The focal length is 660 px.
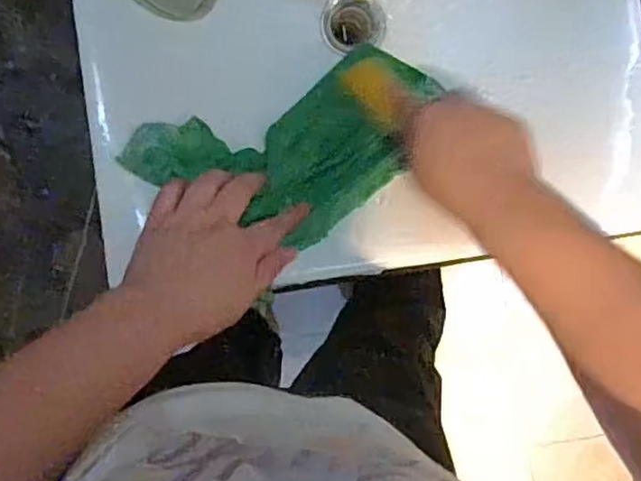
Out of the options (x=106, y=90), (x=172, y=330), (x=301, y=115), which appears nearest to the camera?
(x=172, y=330)

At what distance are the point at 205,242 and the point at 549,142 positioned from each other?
0.33 m

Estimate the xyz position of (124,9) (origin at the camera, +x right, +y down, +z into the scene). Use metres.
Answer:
(-0.163, -0.193, 0.529)

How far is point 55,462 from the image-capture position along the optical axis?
1.267 feet

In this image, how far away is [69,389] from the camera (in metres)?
0.40

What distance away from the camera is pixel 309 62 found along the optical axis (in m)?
0.63

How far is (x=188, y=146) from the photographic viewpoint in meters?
0.54

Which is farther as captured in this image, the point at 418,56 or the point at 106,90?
the point at 418,56

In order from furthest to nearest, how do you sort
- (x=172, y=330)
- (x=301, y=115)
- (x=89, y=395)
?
(x=301, y=115)
(x=172, y=330)
(x=89, y=395)

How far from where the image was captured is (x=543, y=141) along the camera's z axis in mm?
610

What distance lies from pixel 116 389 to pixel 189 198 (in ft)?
0.48

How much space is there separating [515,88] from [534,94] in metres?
0.02

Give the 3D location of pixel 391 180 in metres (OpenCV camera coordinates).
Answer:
(0.062, -0.055, 0.578)

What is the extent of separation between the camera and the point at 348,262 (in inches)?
21.30

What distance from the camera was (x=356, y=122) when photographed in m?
0.60

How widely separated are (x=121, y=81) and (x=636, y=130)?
1.446 feet

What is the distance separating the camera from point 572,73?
0.58m

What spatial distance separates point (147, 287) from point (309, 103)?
232 millimetres

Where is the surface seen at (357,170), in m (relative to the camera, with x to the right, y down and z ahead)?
(0.033, -0.064, 0.580)

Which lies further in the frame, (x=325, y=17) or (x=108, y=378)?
(x=325, y=17)

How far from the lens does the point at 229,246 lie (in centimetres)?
50.0

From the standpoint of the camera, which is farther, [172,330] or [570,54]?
[570,54]
